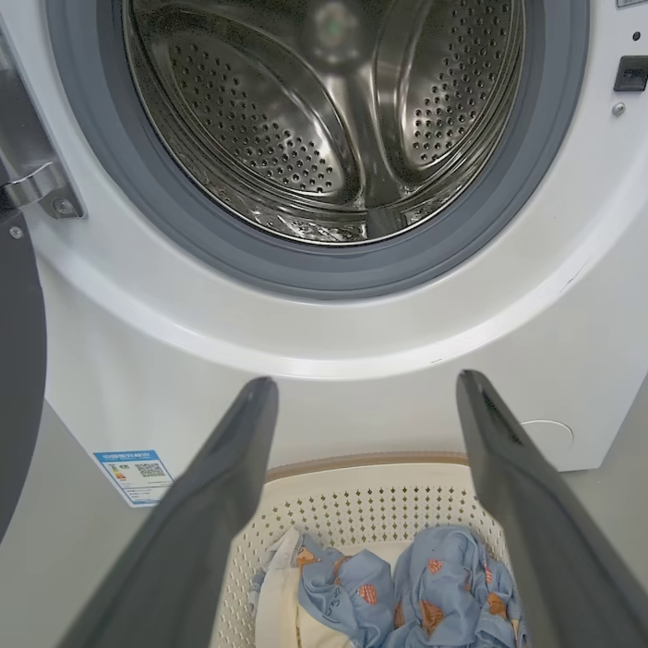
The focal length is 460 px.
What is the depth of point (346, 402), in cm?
43.8
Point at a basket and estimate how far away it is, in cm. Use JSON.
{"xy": [363, 506], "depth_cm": 47.5}
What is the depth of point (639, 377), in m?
0.449
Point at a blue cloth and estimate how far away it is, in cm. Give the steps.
Pixel: (346, 584)
Opposite edges: (301, 583), (395, 607)
Size in pixels = √((395 − 301)² + (607 − 583)²) = 97 px
Physical size ≈ 9.3 cm
Depth = focal length × physical size ÷ size in pixels = 460 × 9.3 ÷ 97 = 44.1 cm
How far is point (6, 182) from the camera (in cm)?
25.9
